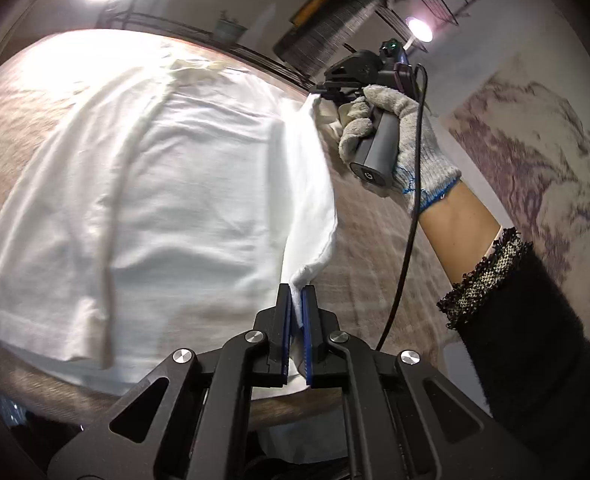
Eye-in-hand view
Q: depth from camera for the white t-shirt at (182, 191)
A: 6.5 inches or so.
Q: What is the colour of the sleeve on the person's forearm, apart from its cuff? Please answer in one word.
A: Black
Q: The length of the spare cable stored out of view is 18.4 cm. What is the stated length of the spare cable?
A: The stated length of the spare cable is 18.4 cm.
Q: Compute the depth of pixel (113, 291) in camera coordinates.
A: 4.0 inches from the camera.
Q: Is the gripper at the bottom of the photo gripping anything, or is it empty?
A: The gripper is holding part of the white garment between its fingers.
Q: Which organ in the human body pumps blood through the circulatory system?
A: The heart pumps blood through the circulatory system.
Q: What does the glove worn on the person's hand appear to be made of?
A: The glove appears to be made of knitted fabric.
